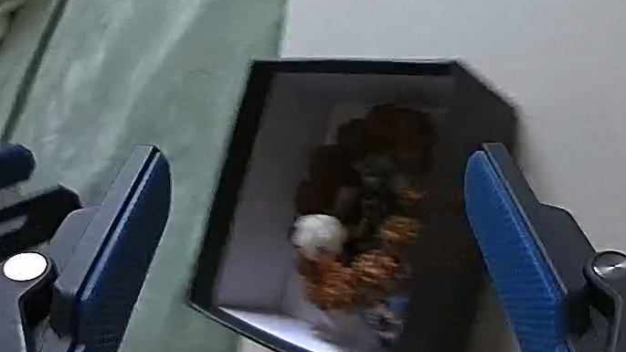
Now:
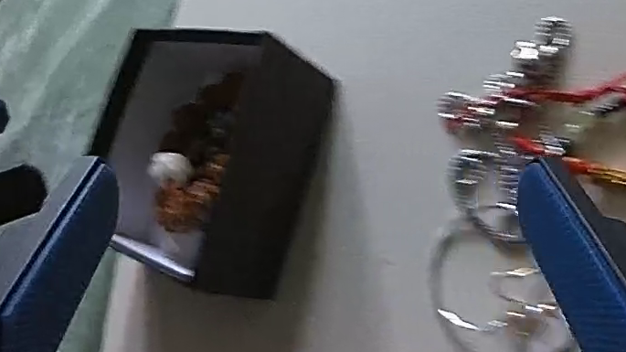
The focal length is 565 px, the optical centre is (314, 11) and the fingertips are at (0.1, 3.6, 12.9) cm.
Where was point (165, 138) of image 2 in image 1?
[301, 188]
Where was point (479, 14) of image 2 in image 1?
out of view
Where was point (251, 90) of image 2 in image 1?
[443, 134]
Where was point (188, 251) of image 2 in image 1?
[349, 329]
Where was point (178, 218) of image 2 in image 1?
[342, 300]
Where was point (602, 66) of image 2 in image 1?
out of view
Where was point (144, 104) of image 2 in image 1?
[272, 149]
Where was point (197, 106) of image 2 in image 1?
[338, 147]
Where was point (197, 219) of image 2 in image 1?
[367, 300]
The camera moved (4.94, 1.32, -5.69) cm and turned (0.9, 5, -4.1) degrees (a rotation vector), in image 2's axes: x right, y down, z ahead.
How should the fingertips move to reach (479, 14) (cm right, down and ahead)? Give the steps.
Same point in image 1: out of view, so can't triangulate
Depth ≈ 25.3 cm
Right of the camera ≈ 7.6 cm
Down from the camera ≈ 0.1 cm
From the fingertips = (right, down, depth) − fingertips = (7.6, 0.1, 25.3) − (0.1, 3.6, 12.9) = (7.5, -3.5, 12.4) cm
Would the fingertips close on that exact spot? no
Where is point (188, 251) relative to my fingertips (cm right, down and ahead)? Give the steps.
Same point in image 1: (349, 329)
Lens distortion: too large to triangulate
Depth ≈ 25.9 cm
Right of the camera ≈ -6.3 cm
Down from the camera ≈ 12.0 cm
From the fingertips = (right, down, depth) − fingertips = (-6.3, 12.0, 25.9) − (0.1, 3.6, 12.9) = (-6.4, 8.4, 13.0) cm
Would the fingertips close on that exact spot? no
